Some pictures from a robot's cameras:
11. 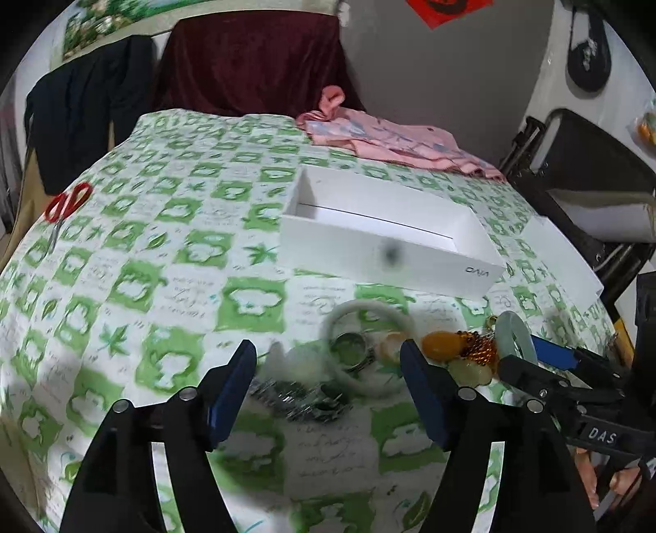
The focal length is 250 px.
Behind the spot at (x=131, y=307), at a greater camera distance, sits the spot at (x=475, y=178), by thirty-five centimetres.
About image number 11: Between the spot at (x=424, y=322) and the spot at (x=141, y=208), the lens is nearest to the spot at (x=424, y=322).
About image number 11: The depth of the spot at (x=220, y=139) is thirty-five centimetres.
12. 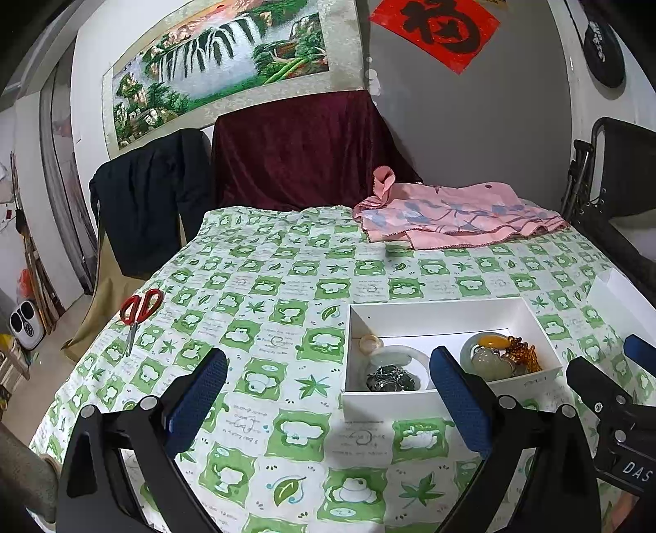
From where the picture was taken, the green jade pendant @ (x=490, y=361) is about eighteen centimetres away.
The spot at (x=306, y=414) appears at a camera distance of eighteen centimetres.
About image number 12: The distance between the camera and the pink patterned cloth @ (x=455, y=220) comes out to forty-four centimetres.
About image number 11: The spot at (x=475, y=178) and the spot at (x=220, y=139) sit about fifty-four centimetres from each other.
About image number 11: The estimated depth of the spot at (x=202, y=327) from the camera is fourteen centimetres.
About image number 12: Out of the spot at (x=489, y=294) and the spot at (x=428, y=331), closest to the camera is the spot at (x=428, y=331).
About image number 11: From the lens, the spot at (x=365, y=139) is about forty centimetres away.
